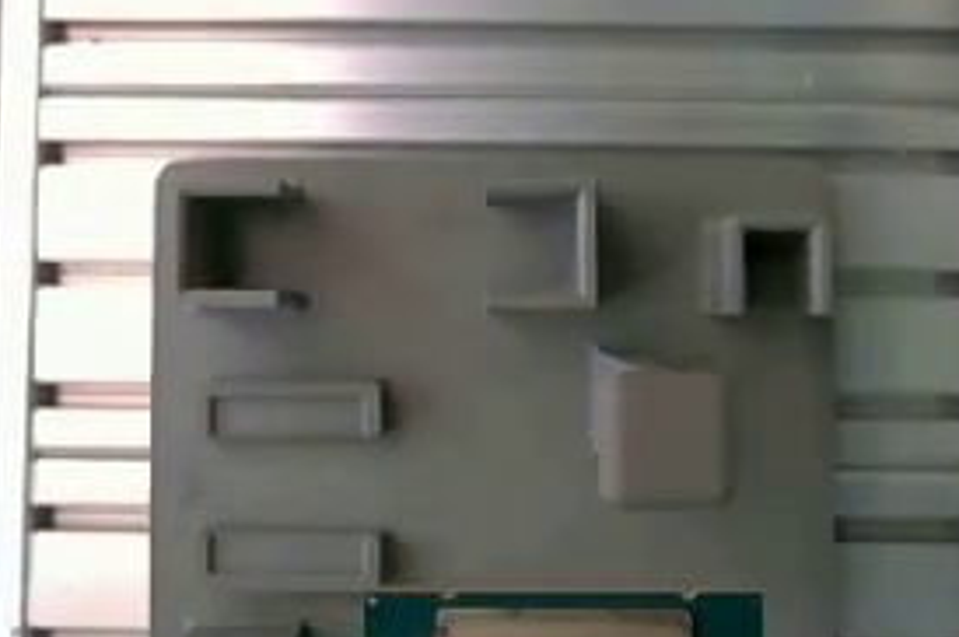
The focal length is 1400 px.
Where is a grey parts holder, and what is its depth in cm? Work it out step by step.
Location: (453, 372)
Endpoints: (150, 482), (832, 470)
Size in the image = √((832 − 150)² + (482 − 470)²) = 682 px
Actual size ≈ 21.8 cm
Depth = focal length × actual size / size in the image = 1400 × 21.8 / 682 = 44.8 cm
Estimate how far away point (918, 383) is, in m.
0.449
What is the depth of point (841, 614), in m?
0.446
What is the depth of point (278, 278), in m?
0.448
